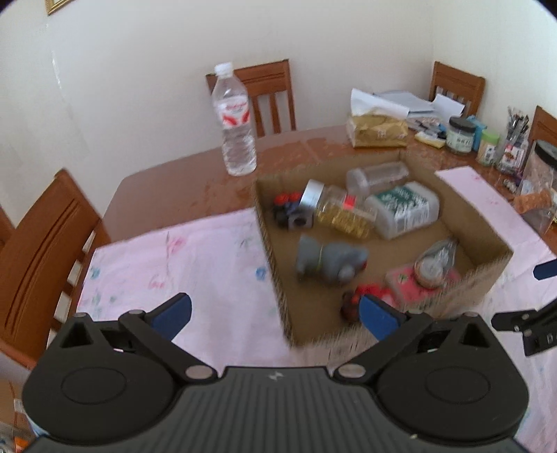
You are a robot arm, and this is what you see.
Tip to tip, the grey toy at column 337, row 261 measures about 3 inches.
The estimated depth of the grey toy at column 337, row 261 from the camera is 9 inches.
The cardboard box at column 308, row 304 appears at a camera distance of 10 inches.
